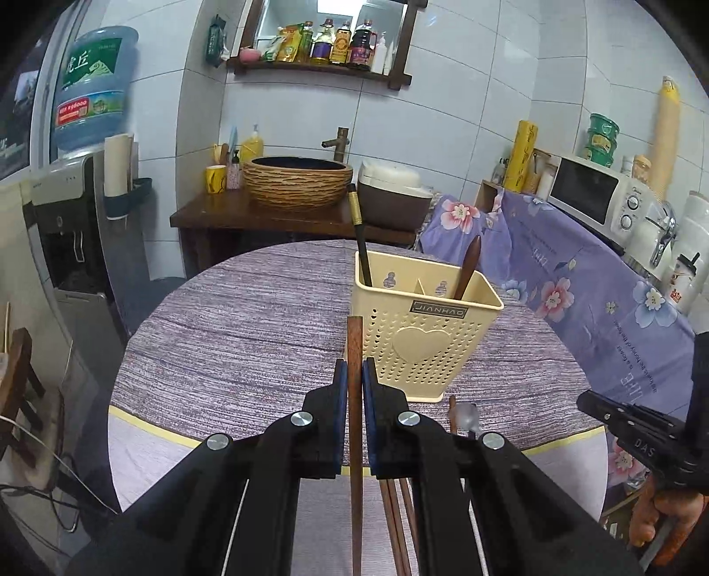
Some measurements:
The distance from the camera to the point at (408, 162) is 44 inches.
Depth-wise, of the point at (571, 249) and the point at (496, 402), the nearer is the point at (496, 402).
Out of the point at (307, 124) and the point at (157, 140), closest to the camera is the point at (157, 140).
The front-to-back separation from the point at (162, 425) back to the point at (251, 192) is 22 inches.
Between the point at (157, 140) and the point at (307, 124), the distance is 25 inches.
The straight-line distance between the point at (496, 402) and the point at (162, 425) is 16 inches.
